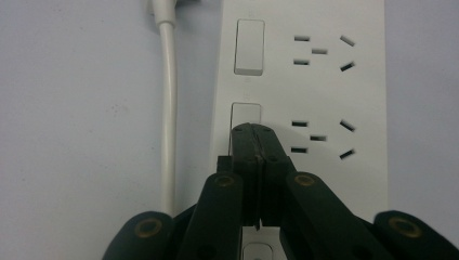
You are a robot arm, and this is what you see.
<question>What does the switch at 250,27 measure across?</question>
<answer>about 0.5 inches</answer>
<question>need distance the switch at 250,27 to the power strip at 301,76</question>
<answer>about 1.4 inches</answer>
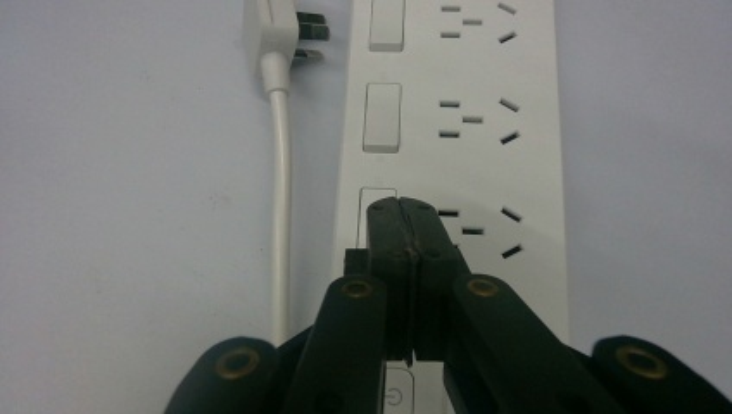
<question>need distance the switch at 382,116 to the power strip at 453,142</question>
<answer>about 1.2 inches</answer>
